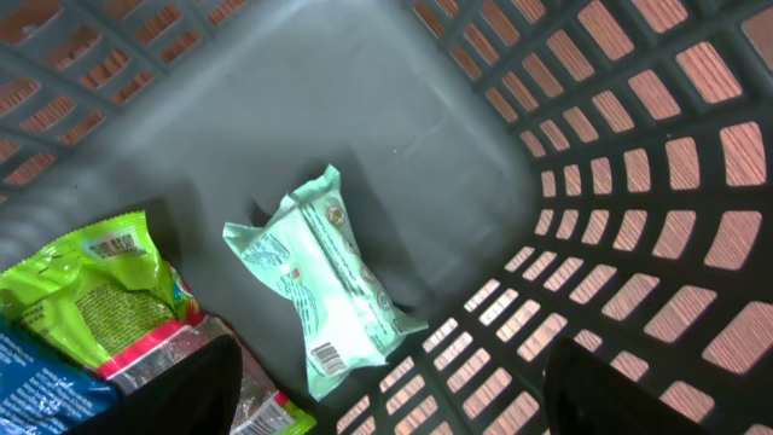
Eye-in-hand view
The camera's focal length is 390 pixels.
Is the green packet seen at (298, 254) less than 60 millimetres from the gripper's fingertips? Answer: no
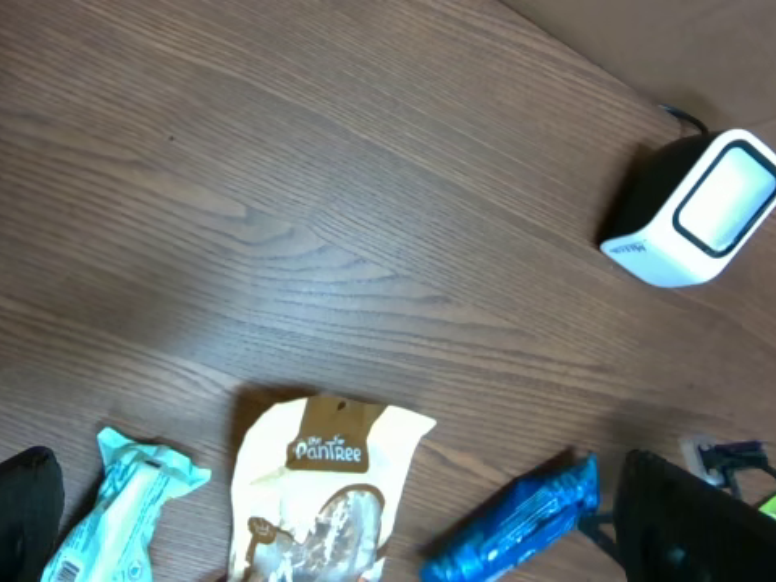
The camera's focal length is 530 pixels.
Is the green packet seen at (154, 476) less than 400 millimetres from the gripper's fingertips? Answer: yes
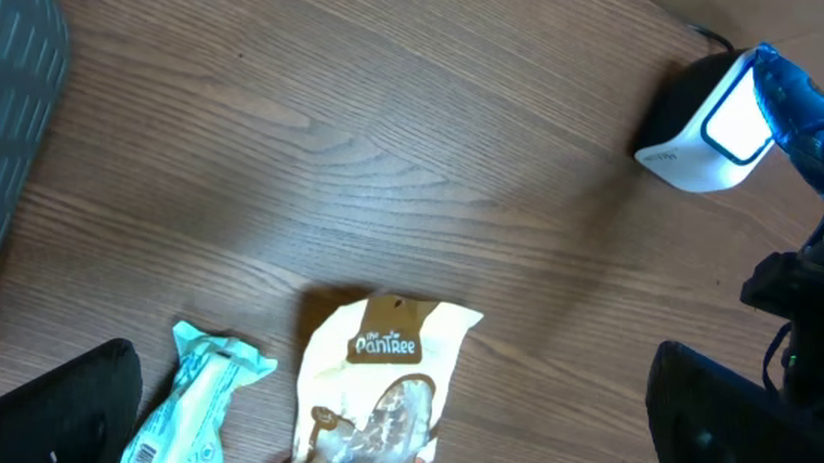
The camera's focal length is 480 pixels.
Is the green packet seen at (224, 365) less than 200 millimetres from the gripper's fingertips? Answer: no
